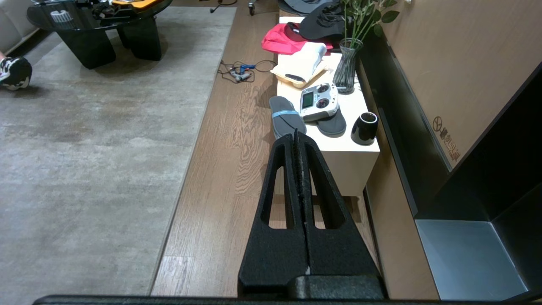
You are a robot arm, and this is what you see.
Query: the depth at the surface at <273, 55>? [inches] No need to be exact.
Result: I'd estimate 86 in.
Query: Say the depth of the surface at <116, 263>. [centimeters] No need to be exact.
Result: The depth is 111 cm.
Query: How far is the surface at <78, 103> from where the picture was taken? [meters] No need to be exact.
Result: The camera is 1.79 m from the surface at <78, 103>.
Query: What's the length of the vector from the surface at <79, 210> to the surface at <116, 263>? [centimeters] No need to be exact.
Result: Just about 36 cm.
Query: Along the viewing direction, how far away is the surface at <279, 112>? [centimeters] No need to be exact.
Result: I'd say 106 cm.
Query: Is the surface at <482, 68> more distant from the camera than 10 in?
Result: yes
